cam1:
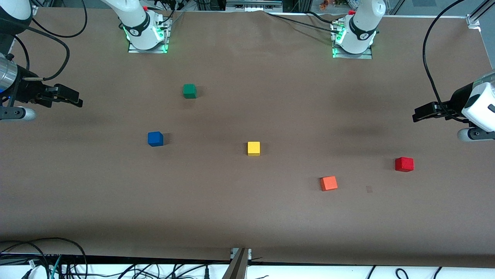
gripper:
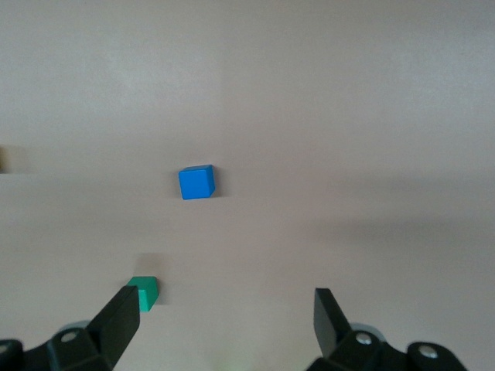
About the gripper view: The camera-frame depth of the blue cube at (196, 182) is 20 inches.
